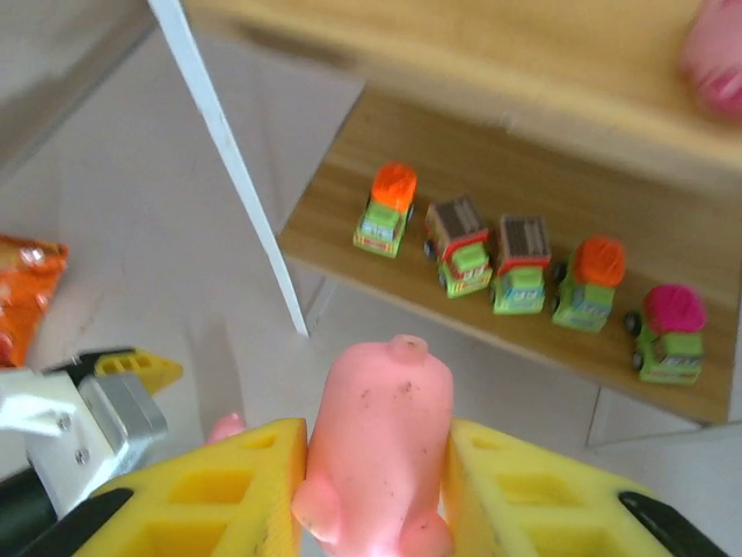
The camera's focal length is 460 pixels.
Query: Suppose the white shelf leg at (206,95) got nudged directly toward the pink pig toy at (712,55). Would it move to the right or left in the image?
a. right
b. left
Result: a
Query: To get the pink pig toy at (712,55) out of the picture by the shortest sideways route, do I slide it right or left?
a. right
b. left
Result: a
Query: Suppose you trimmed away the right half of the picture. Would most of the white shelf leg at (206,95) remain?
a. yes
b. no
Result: a
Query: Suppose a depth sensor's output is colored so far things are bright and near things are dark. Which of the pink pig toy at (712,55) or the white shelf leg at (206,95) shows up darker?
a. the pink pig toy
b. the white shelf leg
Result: a
